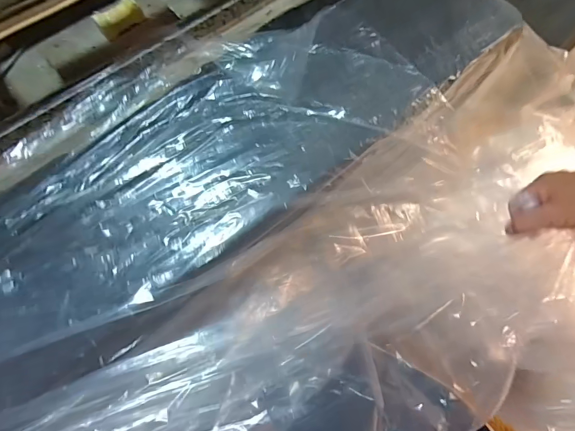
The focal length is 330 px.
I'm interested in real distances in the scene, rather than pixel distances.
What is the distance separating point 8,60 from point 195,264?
1.103 feet

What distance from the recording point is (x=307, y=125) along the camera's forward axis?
361 mm

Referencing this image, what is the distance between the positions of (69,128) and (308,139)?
0.825 feet

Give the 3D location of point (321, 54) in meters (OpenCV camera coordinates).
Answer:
(0.039, -0.188, 0.390)

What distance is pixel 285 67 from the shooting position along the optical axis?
15.01 inches

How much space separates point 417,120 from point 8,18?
39.4 centimetres

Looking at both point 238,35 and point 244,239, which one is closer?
point 244,239

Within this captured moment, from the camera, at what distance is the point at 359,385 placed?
1.167 ft

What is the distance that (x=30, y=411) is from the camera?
0.271 meters

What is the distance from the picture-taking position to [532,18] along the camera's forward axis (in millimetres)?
1307

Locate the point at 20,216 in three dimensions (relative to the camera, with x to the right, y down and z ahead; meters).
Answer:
(-0.259, 0.001, 0.317)

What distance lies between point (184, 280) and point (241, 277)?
0.403ft

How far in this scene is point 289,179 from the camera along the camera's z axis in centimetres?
33.6

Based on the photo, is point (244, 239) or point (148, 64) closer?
point (244, 239)

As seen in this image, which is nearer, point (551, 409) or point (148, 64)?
point (148, 64)

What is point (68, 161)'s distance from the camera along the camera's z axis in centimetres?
34.3

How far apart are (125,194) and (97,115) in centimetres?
9.7

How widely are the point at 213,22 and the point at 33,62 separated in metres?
0.213

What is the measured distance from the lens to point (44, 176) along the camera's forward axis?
338mm

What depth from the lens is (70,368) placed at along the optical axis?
0.924 ft

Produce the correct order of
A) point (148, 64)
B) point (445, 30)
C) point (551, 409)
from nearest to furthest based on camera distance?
point (148, 64), point (445, 30), point (551, 409)

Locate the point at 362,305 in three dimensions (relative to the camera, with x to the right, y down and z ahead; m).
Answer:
(0.104, 0.125, 0.453)

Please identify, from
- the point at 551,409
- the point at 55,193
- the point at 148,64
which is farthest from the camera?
the point at 551,409
